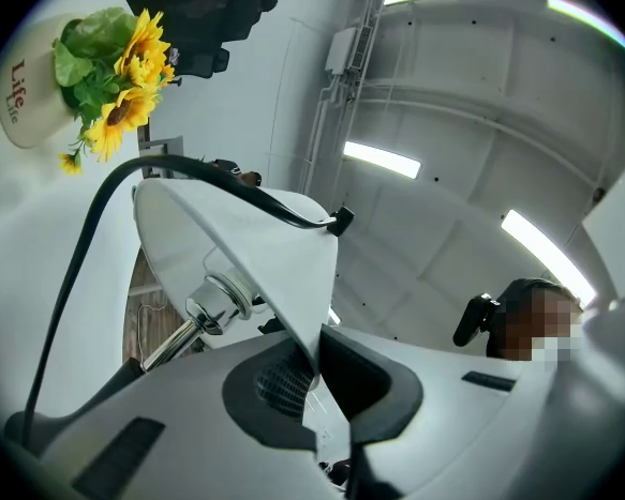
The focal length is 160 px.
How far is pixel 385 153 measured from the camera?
5.573ft

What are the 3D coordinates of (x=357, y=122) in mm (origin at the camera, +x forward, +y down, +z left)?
(2636, -2539, -890)

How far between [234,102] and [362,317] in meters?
5.058

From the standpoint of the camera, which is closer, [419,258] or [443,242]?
[443,242]

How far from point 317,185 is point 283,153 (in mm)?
1035

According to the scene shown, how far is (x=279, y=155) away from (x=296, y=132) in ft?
1.947

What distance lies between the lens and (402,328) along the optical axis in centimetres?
296.4

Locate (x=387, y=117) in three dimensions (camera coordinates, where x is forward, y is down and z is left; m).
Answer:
(2.156, -2.304, -1.297)

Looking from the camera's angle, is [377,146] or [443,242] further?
[377,146]

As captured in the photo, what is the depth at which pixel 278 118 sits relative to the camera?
8.015 ft

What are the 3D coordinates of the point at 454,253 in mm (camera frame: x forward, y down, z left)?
(2000, 64, -2158)

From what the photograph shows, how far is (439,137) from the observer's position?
1677mm

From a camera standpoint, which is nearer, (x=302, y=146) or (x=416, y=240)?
(x=416, y=240)

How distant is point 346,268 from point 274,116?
3708 millimetres

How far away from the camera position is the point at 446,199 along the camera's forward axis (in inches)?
74.90

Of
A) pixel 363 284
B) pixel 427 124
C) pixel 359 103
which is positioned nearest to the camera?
pixel 427 124

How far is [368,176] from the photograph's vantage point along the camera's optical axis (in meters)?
2.961

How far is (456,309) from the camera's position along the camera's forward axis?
2068 mm

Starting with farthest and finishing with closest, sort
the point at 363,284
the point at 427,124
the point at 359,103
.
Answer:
the point at 363,284
the point at 359,103
the point at 427,124

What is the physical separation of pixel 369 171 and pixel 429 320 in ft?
10.154

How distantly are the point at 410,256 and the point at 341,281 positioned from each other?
204.0 centimetres

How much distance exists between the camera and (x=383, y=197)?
2822mm

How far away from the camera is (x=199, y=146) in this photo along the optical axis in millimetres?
2074
